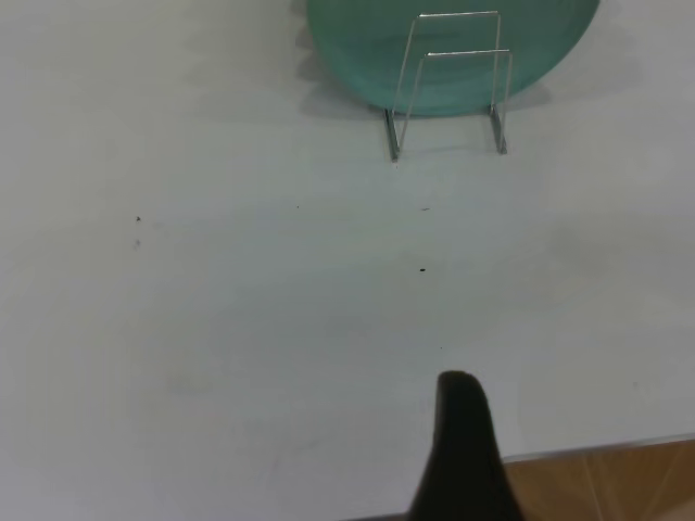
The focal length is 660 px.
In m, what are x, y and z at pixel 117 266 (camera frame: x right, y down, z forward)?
(-0.169, -0.001, 0.478)

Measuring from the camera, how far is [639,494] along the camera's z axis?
40.5 cm

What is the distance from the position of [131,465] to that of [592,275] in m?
0.33

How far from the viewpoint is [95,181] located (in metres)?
0.51

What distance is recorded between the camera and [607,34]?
56.6 centimetres

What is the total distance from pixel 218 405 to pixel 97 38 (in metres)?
0.34

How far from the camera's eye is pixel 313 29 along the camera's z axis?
475 millimetres

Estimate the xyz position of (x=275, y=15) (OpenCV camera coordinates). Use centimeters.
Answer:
(-6.9, -22.0, 58.1)

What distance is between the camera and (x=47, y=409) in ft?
1.42

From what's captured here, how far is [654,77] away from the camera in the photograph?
0.55m

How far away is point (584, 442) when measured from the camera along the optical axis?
0.42 m

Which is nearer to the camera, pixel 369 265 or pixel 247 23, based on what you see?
pixel 369 265

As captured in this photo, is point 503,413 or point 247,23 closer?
point 503,413

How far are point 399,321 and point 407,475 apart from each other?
0.334ft

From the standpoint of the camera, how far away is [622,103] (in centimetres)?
53.4

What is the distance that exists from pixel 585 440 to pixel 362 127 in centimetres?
28.2

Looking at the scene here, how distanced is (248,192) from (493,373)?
0.22 m

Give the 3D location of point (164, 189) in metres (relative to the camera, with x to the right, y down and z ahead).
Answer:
(-0.144, -0.060, 0.507)

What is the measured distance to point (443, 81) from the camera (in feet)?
1.67

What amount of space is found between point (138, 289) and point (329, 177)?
0.16 metres

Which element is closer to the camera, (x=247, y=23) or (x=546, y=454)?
(x=546, y=454)
